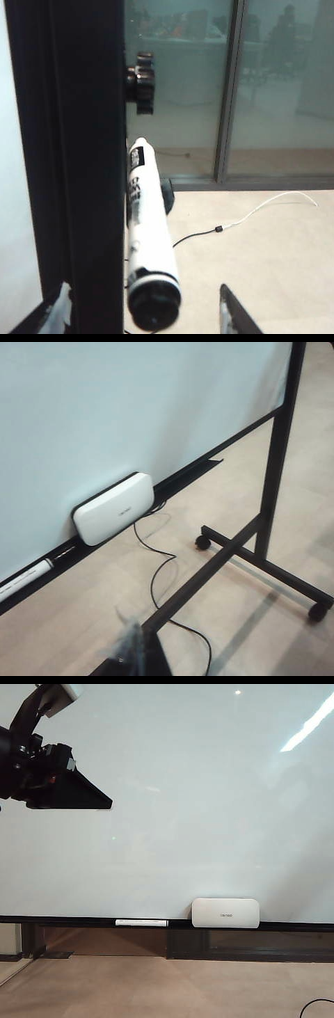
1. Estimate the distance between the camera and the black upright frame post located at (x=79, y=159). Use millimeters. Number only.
112
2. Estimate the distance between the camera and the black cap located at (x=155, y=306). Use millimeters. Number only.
85
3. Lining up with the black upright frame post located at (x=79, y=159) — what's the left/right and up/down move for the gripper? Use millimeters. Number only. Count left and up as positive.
25, 25
